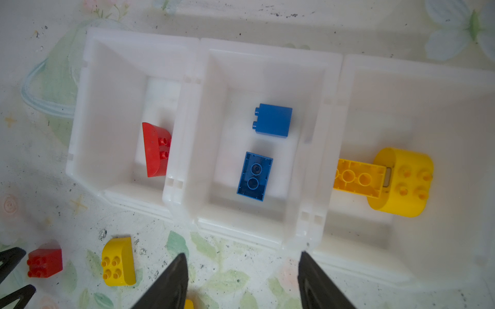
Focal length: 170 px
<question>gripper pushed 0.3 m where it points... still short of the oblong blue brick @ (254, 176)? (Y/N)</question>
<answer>N</answer>
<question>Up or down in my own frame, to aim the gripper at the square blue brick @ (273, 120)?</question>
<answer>Up</answer>
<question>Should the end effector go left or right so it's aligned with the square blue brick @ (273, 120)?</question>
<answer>Right</answer>
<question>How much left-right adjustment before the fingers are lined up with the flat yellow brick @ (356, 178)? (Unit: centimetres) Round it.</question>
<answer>12 cm right</answer>
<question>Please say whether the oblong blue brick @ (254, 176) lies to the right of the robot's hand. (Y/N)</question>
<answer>Y</answer>
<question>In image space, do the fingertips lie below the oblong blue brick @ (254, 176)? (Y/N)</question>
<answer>Y</answer>
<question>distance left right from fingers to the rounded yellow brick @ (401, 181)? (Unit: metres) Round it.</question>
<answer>0.15 m right</answer>
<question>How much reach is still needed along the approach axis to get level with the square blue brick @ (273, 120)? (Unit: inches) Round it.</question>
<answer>Approximately 5 in</answer>
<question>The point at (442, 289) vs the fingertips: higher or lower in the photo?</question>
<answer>Lower</answer>
